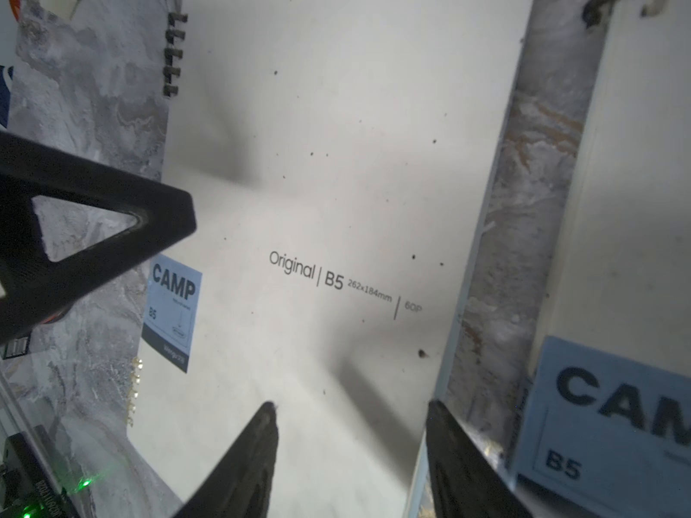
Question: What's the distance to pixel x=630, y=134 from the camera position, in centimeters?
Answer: 8.4 centimeters

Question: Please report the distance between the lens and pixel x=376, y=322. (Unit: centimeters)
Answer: 11.6 centimeters

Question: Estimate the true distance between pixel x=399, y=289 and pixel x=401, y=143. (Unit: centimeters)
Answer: 5.1 centimeters

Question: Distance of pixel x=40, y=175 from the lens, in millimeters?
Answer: 83 millimeters

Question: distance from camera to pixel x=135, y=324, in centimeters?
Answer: 21.3 centimeters

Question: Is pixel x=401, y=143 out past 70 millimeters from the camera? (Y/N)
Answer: Y

